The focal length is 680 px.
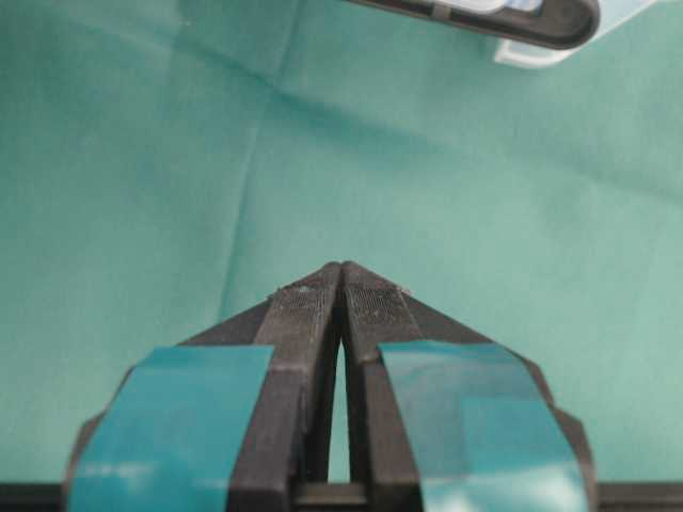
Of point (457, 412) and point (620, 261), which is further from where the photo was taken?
point (620, 261)

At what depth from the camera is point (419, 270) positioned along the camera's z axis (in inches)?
12.36

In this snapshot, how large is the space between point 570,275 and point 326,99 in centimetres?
13.8

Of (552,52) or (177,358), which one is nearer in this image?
(177,358)

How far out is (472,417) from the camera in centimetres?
7.2

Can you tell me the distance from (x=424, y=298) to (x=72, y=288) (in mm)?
168

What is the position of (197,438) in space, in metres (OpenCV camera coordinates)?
(-0.013, 0.019, 0.068)

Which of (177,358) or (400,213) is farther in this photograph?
(400,213)

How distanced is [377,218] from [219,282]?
0.080 meters

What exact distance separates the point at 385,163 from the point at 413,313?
0.209m

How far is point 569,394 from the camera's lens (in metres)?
0.315

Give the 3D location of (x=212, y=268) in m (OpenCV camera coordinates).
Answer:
(-0.055, 0.008, 0.321)

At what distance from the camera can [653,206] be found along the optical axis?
305 mm

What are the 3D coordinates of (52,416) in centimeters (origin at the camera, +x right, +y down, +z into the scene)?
(-13.6, 8.1, 33.3)

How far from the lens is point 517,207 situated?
309 mm

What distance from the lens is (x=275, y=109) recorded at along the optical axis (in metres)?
0.312

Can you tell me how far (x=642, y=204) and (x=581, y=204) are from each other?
0.090 ft

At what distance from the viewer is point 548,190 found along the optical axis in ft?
1.008

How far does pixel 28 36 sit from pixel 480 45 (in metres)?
0.209

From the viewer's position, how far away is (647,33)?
0.297m

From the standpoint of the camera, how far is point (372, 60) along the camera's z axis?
0.307 metres
